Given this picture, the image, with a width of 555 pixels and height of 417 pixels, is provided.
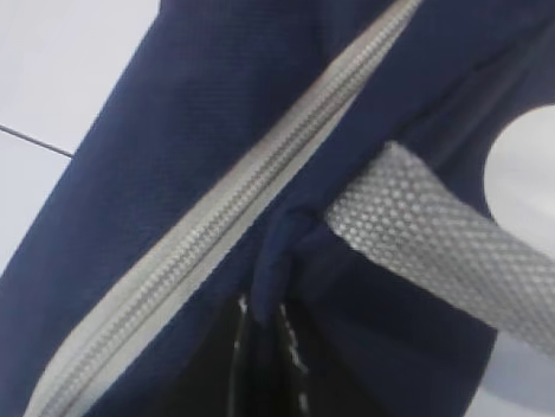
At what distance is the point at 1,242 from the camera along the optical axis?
0.378 meters

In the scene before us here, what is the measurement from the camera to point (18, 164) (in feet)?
1.246

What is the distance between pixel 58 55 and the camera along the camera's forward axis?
1.293 feet

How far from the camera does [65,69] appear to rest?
0.397 meters

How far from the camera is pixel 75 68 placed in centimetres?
40.0

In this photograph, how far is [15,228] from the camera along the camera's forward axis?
0.383 m

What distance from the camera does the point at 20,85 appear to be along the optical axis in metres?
0.383

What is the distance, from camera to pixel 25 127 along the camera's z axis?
386 millimetres

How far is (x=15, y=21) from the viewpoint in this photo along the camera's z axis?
1.251 feet

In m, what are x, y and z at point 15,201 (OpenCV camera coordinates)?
(-0.174, -0.004, 0.381)
